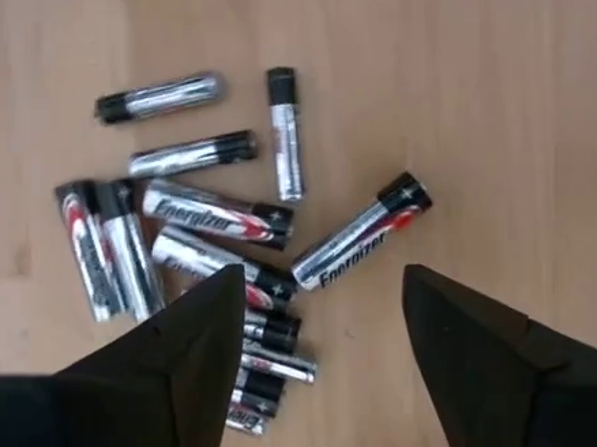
Q1. Give me the depth of the silvery battery at (404, 202). Report lengths in centimetres. Round it. Just the number.
A1. 13

Q2. Let me check the distance from the small dark battery at (195, 90) to the silvery battery at (404, 202). Report lengths in centimetres. Round it. Just the number.
A2. 8

Q3. What's the distance from my viewpoint to the small dark battery at (195, 90) in centimetres? Round it. Just the number.
A3. 14

Q4. The silvery battery at (404, 202), length end to end in centimetres? Round it. Just the number.
A4. 5

